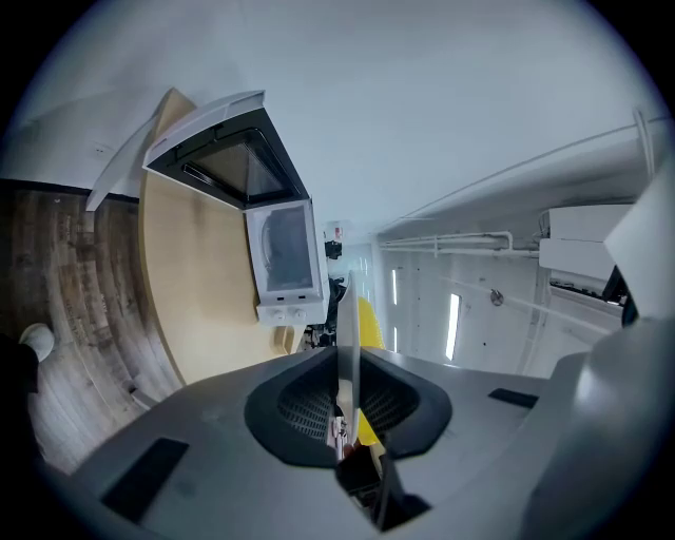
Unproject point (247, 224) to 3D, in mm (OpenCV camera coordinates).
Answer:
(-320, -155, 492)

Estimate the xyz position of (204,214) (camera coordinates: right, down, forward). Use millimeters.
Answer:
(-317, -127, 293)

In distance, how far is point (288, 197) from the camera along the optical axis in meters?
0.444

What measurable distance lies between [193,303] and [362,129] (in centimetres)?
69.0

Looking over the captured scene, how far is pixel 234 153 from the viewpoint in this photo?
0.672 feet

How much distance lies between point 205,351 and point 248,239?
37.2 cm

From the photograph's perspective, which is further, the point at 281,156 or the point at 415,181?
the point at 415,181

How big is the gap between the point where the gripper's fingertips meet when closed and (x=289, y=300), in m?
0.444

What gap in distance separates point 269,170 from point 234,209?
217 mm

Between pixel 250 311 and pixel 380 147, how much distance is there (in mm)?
791

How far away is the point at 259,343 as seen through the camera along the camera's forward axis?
493 mm

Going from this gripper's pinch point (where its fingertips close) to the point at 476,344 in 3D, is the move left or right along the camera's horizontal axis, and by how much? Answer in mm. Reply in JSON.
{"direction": "right", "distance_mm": 2535}

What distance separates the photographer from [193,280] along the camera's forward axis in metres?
0.260

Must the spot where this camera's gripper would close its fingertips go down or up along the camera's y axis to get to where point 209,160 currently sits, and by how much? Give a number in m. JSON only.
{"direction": "up", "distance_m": 0.241}

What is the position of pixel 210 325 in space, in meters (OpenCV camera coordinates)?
(-0.294, 0.128, 0.290)

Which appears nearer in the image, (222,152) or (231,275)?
(222,152)

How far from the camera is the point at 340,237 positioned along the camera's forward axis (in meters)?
2.201

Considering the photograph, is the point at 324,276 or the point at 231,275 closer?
the point at 231,275

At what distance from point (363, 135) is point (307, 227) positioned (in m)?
0.400

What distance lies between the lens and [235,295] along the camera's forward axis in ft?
1.337

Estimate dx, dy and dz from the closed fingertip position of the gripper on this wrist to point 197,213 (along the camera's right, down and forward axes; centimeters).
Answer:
(-32.5, -17.7, 16.3)

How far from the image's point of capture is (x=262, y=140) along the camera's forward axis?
19.2cm

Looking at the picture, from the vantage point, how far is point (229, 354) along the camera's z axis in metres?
0.332

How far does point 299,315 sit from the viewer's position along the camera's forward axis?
0.500m

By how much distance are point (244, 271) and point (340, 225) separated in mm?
1824

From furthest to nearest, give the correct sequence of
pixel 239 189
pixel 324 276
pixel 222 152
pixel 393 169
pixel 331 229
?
1. pixel 331 229
2. pixel 393 169
3. pixel 324 276
4. pixel 239 189
5. pixel 222 152

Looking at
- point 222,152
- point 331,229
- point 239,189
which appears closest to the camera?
point 222,152
